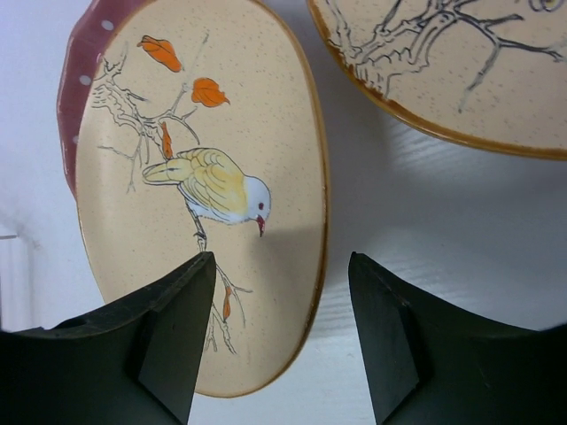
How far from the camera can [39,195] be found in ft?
1.078

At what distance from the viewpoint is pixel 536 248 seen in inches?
5.58

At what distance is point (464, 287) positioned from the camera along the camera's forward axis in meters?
0.158

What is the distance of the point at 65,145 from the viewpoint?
9.80 inches

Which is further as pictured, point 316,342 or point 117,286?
point 117,286

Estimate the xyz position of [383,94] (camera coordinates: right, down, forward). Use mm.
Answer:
(38, -43, 128)

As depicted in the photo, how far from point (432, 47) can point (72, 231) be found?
31.5cm

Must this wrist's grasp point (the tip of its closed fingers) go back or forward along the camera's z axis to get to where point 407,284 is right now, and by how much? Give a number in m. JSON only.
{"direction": "back", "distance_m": 0.046}

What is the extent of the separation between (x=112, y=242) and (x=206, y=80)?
0.408 ft

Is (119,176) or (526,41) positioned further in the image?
(119,176)

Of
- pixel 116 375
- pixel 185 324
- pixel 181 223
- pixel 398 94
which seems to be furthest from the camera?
pixel 181 223

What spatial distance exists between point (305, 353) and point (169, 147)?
14.5cm

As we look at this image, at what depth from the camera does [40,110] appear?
30.1 centimetres

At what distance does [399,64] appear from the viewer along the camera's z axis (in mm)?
130

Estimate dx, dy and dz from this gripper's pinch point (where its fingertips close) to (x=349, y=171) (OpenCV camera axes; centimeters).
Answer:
(3.4, -4.1, 2.6)

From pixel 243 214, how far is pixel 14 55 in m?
0.290

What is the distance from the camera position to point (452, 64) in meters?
0.125

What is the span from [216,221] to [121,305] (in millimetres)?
96

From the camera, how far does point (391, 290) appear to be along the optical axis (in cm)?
9.7

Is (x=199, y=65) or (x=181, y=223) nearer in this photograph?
(x=199, y=65)

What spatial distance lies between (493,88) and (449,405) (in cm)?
10.5

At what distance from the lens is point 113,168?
221 millimetres

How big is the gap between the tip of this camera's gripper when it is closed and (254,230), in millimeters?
24

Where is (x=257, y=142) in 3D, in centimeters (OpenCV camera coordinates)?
(-1.0, -3.1, 15.8)

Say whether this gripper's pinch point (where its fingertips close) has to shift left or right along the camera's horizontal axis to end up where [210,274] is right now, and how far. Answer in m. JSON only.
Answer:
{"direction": "left", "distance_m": 0.028}

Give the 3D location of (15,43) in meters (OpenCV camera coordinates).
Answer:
(-0.231, -0.146, 0.301)

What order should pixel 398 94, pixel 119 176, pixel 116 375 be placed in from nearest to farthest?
pixel 116 375
pixel 398 94
pixel 119 176
